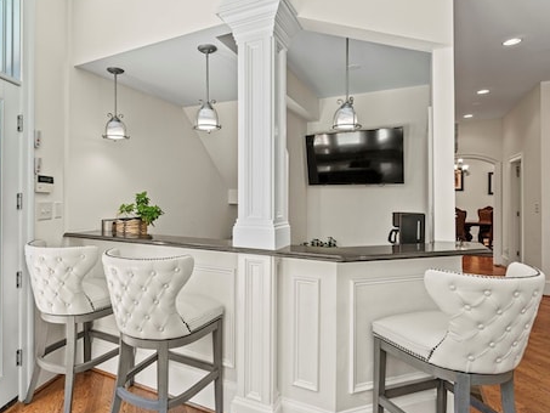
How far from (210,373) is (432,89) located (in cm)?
232

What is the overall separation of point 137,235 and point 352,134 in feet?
9.83

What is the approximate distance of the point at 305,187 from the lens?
17.1 feet

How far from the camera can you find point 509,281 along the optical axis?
5.00 ft

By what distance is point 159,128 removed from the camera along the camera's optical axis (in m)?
3.98

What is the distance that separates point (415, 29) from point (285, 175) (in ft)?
4.17

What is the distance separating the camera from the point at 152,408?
72.0 inches

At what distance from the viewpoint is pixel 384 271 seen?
211 cm

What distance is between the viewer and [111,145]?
325 cm

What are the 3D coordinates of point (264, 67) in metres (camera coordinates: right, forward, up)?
(-0.07, 2.13, 0.79)

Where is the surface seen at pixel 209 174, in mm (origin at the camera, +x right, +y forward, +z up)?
(-884, 4945, 432)

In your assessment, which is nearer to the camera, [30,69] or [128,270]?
[128,270]

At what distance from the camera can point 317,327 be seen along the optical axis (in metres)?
2.06

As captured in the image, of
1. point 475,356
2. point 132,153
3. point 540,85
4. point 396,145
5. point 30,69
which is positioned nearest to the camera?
point 475,356

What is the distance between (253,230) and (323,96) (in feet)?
10.9

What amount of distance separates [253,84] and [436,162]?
1.33m

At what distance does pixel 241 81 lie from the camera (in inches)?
86.5

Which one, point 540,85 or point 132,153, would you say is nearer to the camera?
point 132,153

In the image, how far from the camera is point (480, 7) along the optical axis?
3.45m

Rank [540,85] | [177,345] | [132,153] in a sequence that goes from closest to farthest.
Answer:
[177,345] → [132,153] → [540,85]

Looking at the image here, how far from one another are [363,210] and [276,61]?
3.18 metres

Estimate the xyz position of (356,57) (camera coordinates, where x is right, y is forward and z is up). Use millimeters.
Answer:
(753, 3600, 1400)
